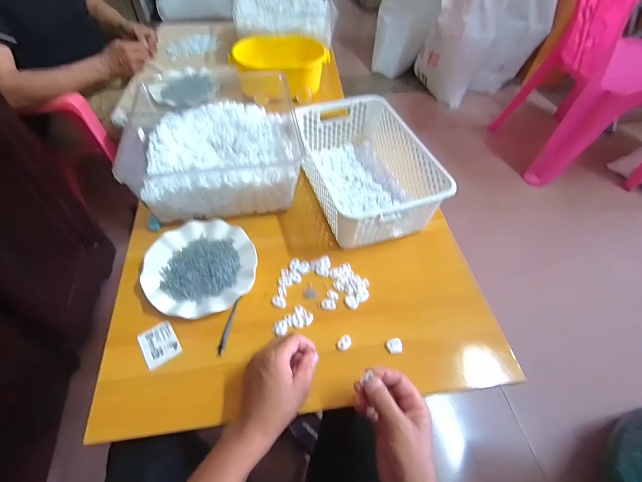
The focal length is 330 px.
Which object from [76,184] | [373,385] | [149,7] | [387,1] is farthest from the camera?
[149,7]

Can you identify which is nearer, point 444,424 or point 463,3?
point 444,424

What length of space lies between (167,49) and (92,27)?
263mm

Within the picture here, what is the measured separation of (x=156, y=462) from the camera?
457mm

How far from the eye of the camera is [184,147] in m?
0.63

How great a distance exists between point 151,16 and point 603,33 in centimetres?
253.7

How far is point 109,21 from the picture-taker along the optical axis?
39.33 inches

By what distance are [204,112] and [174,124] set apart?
0.234 feet

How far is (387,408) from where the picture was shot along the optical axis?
376 millimetres

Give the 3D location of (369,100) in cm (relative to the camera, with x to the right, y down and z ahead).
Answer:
(10.0, -29.6, 69.6)

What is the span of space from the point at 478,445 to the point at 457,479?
0.11m

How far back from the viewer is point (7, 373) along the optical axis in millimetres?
749

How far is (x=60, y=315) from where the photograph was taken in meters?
0.85

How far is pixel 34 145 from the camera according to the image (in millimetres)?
776

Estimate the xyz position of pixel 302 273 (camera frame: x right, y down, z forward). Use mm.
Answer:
(-33, 55, 565)

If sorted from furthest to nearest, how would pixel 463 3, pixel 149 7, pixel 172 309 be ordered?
1. pixel 149 7
2. pixel 463 3
3. pixel 172 309

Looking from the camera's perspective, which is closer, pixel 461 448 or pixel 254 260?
pixel 254 260

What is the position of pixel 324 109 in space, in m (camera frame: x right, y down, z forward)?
(0.005, -0.274, 0.688)

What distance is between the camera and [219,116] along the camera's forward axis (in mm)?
688

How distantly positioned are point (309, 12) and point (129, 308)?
93.9 cm

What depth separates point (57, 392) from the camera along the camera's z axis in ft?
2.70

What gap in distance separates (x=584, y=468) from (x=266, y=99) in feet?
3.92

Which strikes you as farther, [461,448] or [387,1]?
[387,1]
